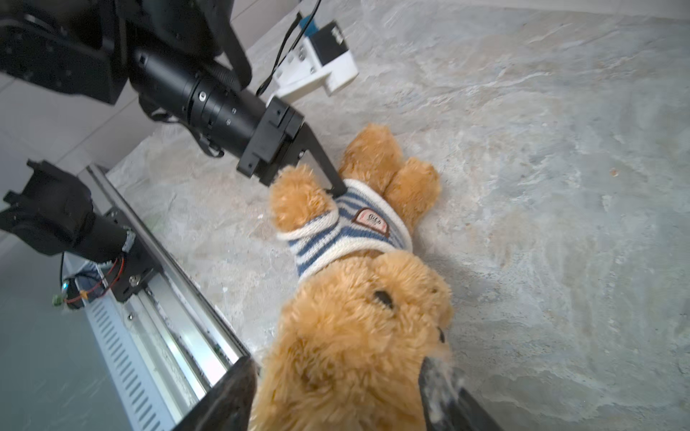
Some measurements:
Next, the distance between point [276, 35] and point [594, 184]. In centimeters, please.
roughly 71.9 centimeters

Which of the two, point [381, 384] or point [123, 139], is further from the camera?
point [123, 139]

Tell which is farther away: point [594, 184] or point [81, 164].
point [81, 164]

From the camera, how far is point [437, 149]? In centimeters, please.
roughly 35.0 centimeters

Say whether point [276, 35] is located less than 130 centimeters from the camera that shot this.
yes

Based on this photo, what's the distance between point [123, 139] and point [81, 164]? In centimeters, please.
roughly 10.0 centimeters

